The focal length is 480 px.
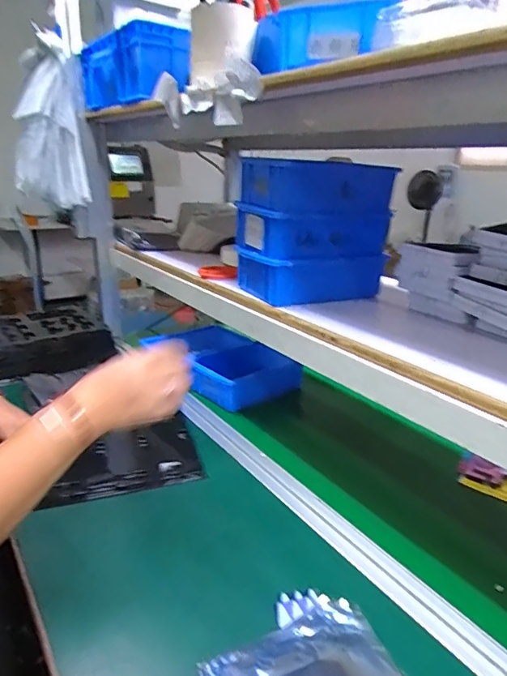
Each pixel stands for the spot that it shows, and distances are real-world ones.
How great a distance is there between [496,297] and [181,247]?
0.591 metres

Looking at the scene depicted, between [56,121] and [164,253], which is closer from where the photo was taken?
[56,121]

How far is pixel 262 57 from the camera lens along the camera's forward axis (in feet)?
2.180

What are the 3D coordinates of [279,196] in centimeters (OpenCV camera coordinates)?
(3.3, -17.6, 59.3)

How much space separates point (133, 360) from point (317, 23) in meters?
0.391

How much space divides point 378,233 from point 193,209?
0.523 m

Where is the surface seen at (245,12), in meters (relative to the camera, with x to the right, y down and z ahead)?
(-0.010, -0.415, 0.610)

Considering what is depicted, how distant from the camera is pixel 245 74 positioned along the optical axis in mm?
505

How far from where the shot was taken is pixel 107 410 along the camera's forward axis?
49.3cm

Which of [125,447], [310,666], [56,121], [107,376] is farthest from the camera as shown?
[56,121]

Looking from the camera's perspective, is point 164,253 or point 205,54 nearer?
point 205,54

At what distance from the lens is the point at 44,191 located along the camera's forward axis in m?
0.902

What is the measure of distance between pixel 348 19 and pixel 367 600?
0.571m

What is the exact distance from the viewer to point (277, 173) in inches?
23.39

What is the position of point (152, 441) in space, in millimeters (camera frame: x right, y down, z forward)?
(-152, 156, 721)

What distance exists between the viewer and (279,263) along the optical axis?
2.008 ft

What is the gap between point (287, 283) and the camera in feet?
2.045

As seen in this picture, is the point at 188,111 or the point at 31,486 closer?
the point at 31,486

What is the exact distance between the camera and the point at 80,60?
837 mm

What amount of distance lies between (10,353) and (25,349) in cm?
2.6

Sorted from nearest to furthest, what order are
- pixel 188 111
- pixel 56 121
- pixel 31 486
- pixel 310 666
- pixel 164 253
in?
pixel 310 666 → pixel 31 486 → pixel 188 111 → pixel 56 121 → pixel 164 253

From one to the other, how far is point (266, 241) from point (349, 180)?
0.421ft

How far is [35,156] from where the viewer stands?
34.85 inches
